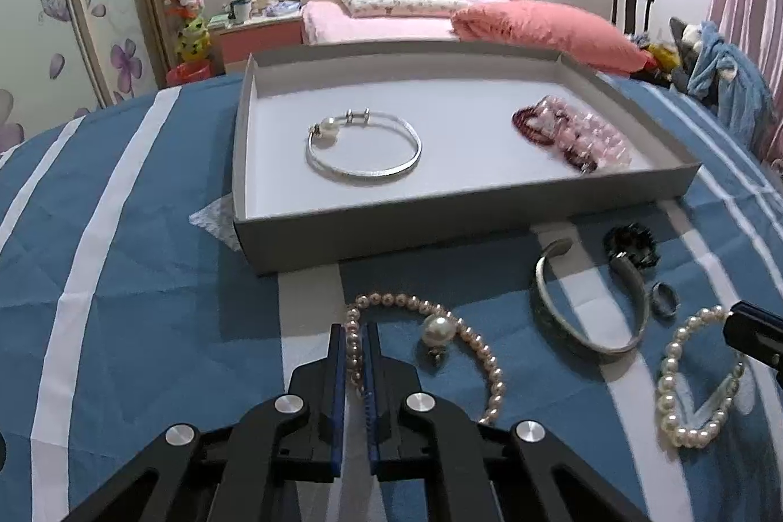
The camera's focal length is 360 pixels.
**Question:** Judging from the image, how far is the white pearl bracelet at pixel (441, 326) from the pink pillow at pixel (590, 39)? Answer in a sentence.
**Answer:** Measured point to point, the white pearl bracelet at pixel (441, 326) and the pink pillow at pixel (590, 39) are 1365 mm apart.

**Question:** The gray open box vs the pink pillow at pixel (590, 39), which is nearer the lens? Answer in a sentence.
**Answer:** Looking at the gray open box and the pink pillow at pixel (590, 39), the camera sits closer to the gray open box.

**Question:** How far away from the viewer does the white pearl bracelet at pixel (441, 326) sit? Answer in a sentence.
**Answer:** The white pearl bracelet at pixel (441, 326) is at a depth of 121 mm.

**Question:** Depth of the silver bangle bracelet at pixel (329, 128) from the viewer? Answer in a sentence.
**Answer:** The silver bangle bracelet at pixel (329, 128) has a depth from the camera of 216 mm.

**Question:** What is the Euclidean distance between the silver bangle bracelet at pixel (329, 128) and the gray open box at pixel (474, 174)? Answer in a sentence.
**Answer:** distance from the silver bangle bracelet at pixel (329, 128) to the gray open box at pixel (474, 174) is roughly 95 mm

